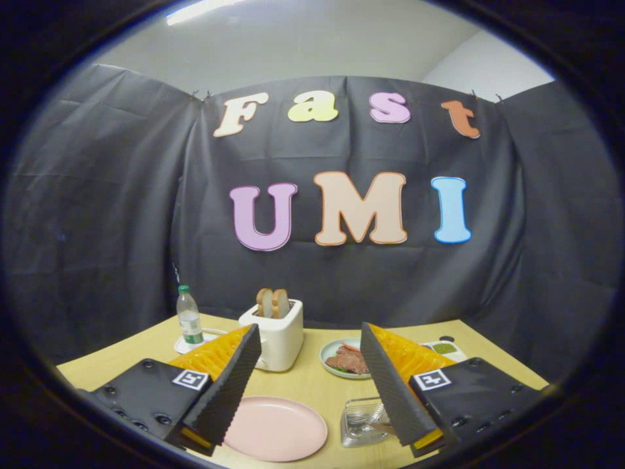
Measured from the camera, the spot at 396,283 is 742 mm away.
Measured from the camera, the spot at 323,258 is 783 mm away.
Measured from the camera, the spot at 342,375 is 389 mm away.
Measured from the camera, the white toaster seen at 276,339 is 414 mm away.
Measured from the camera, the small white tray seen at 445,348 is 443 mm away.
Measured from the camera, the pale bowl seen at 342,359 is 452 mm away.
